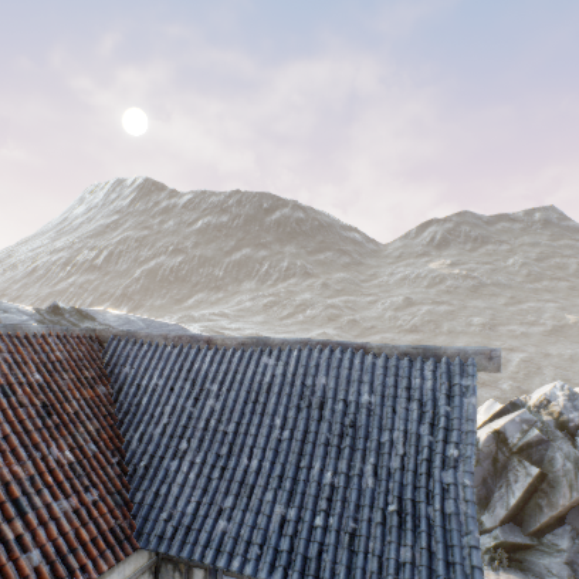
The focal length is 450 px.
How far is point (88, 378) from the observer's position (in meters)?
8.02

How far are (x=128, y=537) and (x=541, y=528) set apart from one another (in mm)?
12635

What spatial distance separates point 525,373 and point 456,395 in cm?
4966

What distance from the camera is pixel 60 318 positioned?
2403 cm

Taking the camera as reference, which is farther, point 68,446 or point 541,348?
point 541,348

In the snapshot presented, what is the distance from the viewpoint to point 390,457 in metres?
6.50

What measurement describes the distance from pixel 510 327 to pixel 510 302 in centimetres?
1206

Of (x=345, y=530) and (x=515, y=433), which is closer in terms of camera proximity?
(x=345, y=530)

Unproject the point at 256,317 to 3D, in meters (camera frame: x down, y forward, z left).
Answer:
(4.92, 72.86, 5.65)

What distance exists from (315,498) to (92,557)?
304 cm

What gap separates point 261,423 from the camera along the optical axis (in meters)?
7.26

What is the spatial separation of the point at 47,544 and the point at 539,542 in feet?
45.2

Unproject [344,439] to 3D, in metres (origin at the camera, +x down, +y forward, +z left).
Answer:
(2.32, 6.83, -0.81)

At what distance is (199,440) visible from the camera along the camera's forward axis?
717cm

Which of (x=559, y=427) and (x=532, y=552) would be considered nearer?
(x=532, y=552)

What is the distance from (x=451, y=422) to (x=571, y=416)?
10500 millimetres

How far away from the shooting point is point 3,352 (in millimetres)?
6776

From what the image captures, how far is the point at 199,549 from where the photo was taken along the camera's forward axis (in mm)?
5852

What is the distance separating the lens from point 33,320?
22.7 metres

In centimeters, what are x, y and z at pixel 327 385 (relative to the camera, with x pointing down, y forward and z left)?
(165, 756, -60)

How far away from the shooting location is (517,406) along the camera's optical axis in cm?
1603

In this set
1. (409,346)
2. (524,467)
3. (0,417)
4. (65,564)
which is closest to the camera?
(65,564)

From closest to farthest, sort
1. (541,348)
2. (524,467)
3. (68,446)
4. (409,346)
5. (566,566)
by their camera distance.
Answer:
(68,446) → (409,346) → (566,566) → (524,467) → (541,348)
